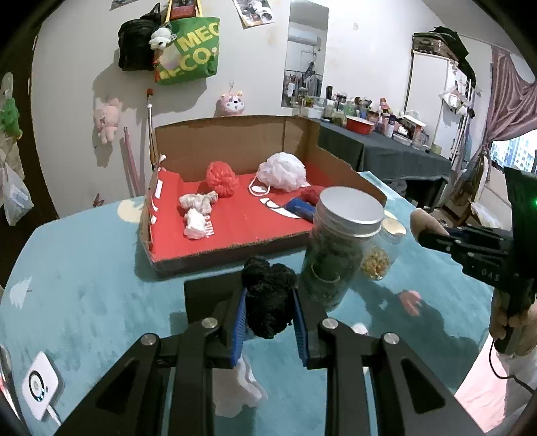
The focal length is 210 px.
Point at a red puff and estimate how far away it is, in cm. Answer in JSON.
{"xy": [222, 178], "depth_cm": 35.5}
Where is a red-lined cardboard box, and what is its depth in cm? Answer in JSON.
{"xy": [235, 231], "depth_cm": 30.2}
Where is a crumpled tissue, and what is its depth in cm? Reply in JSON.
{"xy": [235, 392], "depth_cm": 13.4}
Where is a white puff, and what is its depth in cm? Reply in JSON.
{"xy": [284, 171], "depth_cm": 38.1}
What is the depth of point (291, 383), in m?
0.15
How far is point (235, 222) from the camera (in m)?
0.32
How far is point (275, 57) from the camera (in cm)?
91.7
